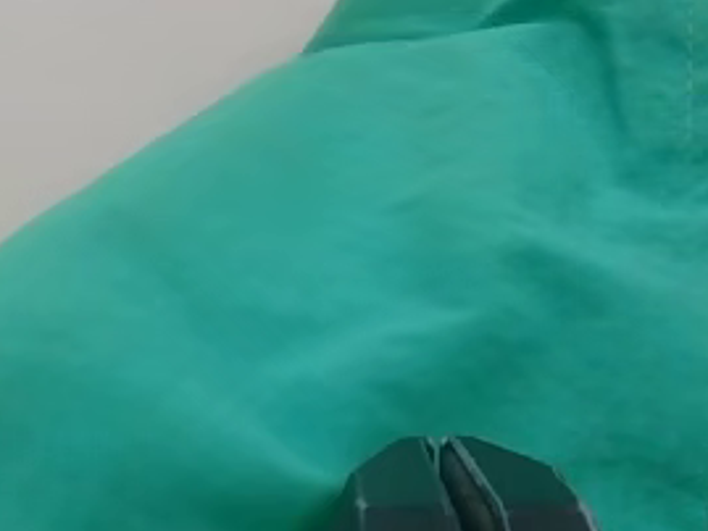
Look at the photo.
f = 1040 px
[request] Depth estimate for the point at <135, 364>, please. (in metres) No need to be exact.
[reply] About 0.10 m.
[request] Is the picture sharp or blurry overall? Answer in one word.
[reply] Blurry
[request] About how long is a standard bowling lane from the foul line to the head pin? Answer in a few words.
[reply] About 18 metres (60 feet)
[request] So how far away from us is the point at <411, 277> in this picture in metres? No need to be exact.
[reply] About 0.12 m.
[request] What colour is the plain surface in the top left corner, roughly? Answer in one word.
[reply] Grey
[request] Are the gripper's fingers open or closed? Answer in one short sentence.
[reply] The gripper's fingers are closed, or very nearly so.
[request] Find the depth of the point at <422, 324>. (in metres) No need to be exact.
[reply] About 0.11 m.
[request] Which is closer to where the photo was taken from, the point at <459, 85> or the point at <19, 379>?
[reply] The point at <19, 379>.
